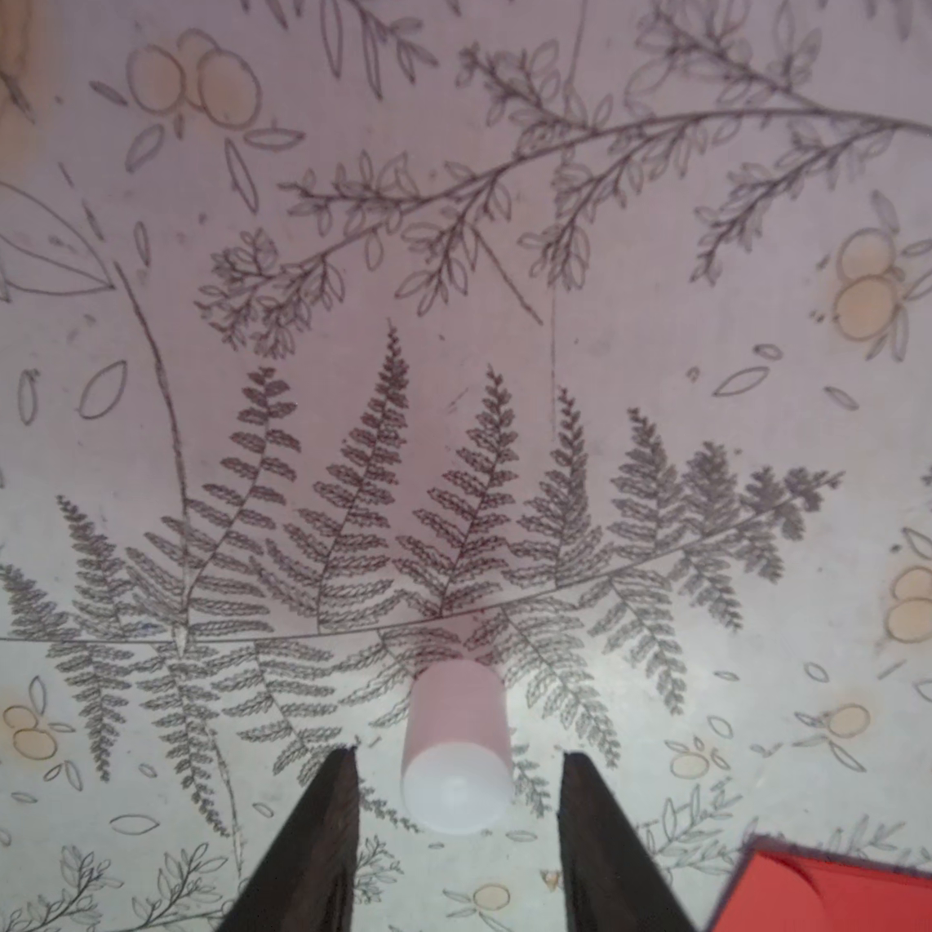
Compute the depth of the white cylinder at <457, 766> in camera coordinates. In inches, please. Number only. 3.7
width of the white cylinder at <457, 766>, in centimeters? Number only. 1.9
